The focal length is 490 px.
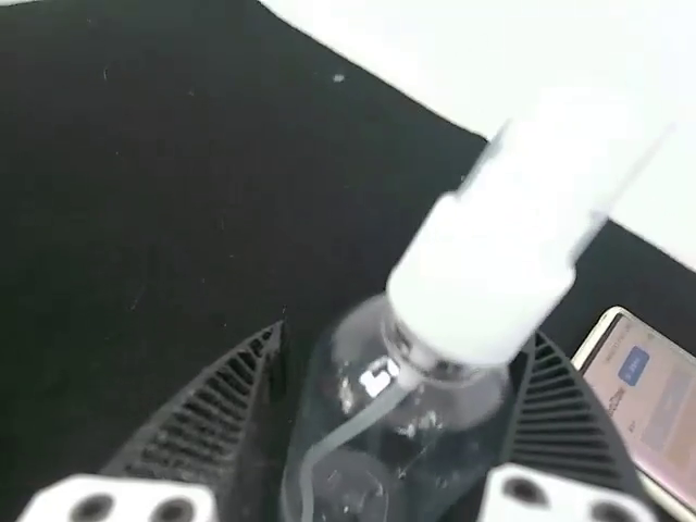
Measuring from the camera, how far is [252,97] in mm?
286

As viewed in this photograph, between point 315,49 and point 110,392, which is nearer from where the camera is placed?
point 110,392

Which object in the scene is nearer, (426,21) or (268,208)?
(268,208)

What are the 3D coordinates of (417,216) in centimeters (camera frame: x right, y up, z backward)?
(3.8, 2.0, -25.0)

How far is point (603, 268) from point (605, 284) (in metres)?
0.013

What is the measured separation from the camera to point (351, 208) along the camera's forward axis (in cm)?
24.3

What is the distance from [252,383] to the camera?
4.00 inches

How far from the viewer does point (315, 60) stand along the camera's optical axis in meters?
0.326

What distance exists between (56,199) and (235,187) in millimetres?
75

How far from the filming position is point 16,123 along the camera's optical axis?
0.235m

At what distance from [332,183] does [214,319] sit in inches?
3.89

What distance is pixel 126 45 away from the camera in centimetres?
29.2

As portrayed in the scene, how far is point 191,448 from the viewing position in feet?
0.282

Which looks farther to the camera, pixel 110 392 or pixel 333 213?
pixel 333 213

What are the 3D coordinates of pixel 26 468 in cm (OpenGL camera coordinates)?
(-9.3, -6.3, -14.6)

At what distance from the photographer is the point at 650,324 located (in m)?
0.240

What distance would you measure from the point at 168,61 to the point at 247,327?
0.612 ft

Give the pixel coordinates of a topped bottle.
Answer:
[370, 425]
